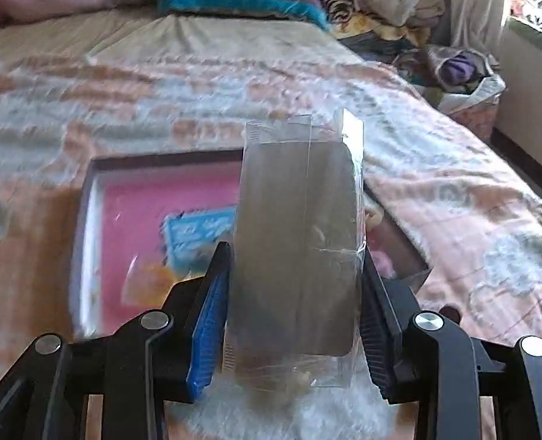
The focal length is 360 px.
> Depth to the shallow pink-lined box tray at x=96, y=215, please. (Unit: millimetres) Tell me briefly.
Estimated at 348 mm.
> Depth to the spot at pixel x=245, y=37, please. (Unit: millimetres) Tell me briefly.
Maybe 924 mm.
> How far does the camera sit from the spot at pixel x=35, y=108 in millimetres? Tell me briefly.
The spot at pixel x=35, y=108 sits about 487 mm away.
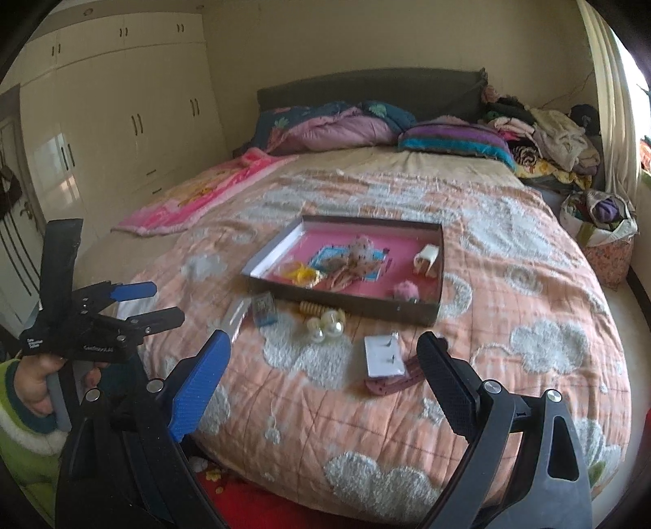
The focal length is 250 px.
> Depth to the shallow grey pink-lined cardboard tray at x=421, y=313, please. (Unit: millimetres) Tell me briefly.
Estimated at 287 mm.
> Depth to the spot at pixel x=381, y=337, please. (Unit: millimetres) Tell me briefly.
Maybe 293 mm.
> How far does the camera sit from the spot at pixel x=277, y=74 in millimetres? Tell me briefly.
The spot at pixel x=277, y=74 sits about 2002 mm away.
